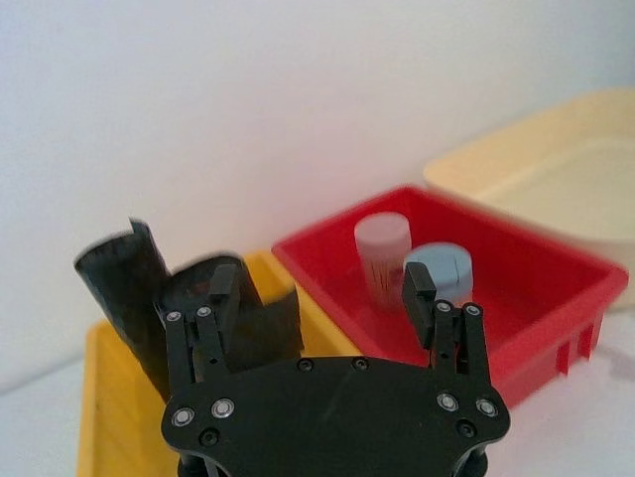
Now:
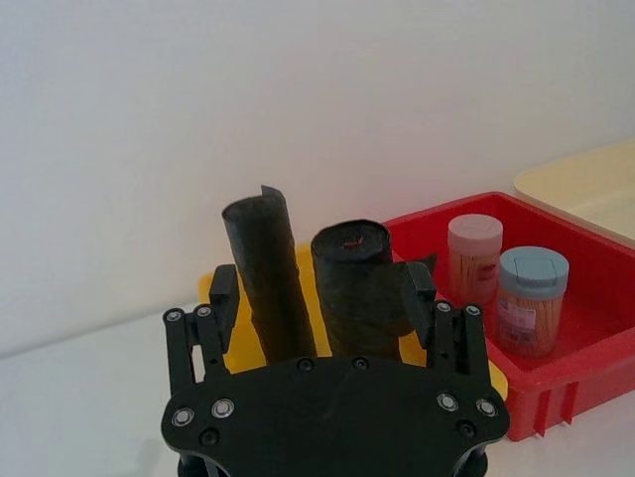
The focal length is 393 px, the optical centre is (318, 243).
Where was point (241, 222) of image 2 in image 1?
[98, 270]
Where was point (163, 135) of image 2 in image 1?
[24, 172]
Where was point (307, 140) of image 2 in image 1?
[198, 157]
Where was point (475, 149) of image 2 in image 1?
[385, 143]
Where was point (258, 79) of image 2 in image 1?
[128, 98]
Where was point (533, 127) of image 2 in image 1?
[440, 113]
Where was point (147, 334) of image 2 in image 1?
[45, 397]
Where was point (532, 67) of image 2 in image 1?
[428, 52]
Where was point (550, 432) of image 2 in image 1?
hidden
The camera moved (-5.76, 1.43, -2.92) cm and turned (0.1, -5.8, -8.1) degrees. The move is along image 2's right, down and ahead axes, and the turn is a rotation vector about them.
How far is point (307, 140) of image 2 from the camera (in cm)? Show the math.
In image 1: (198, 157)
Lens distortion: small
With the camera's turn undone = (198, 157) rotated by (-0.1, 5.8, 8.1) degrees = (253, 147)
Shift in x = 253 - 307 = -54 px
Pixels from centre = 253 - 318 = -65 px
Depth = (focal length * move right - pixels from centre * move ahead) / shift = (393 * (-5.76) - (-65) * (-2.92)) / (-54) = (-2263.68 - 189.8) / (-54) = -2453.48 / (-54) = 45.4 cm
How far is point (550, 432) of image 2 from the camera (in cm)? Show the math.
In image 1: hidden, so can't triangulate
Depth by eye ≈ 27.3 cm
